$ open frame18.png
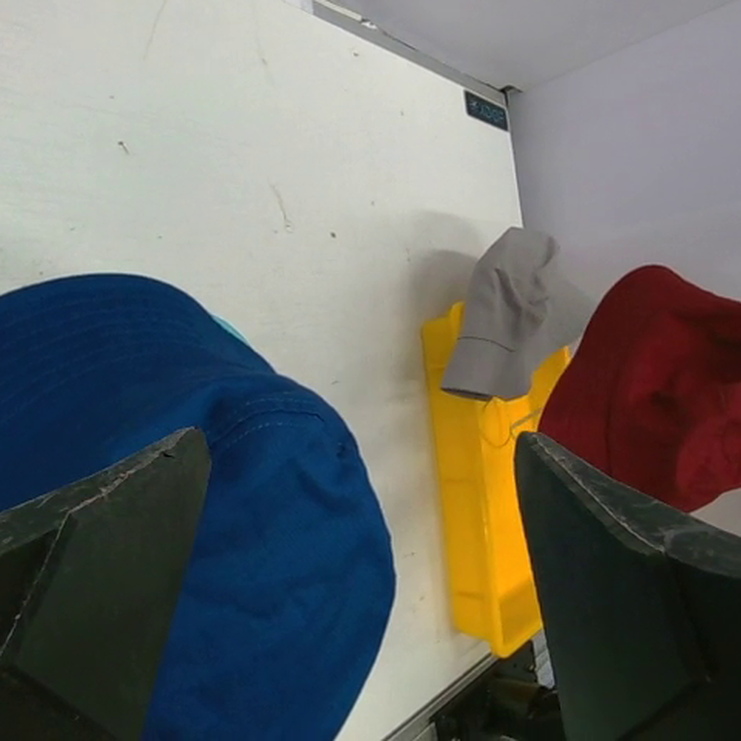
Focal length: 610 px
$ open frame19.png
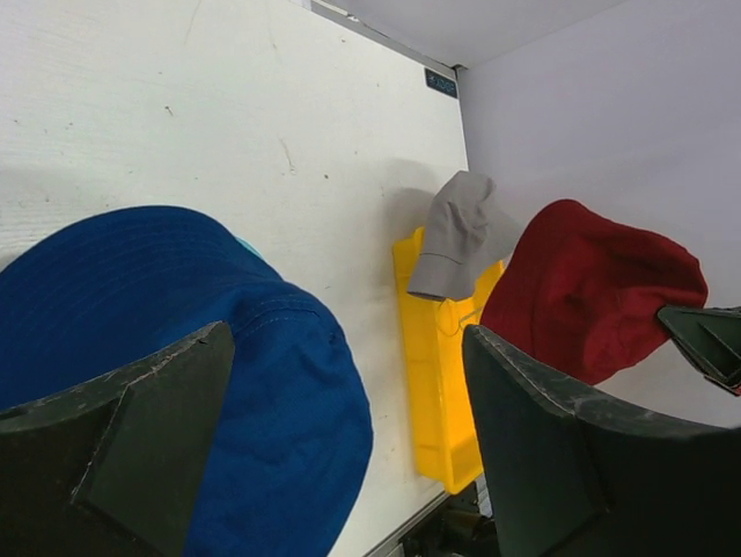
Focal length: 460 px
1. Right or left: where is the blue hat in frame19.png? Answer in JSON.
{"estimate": "left"}
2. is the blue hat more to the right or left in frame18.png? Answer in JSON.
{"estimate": "left"}
